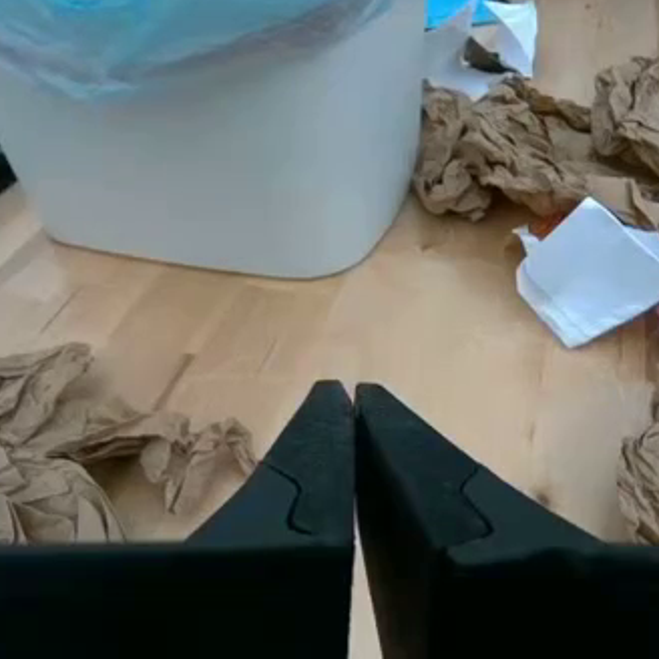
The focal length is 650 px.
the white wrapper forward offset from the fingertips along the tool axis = 0.136 meters.
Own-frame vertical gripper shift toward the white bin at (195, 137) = Up.
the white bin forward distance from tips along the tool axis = 0.167 meters.
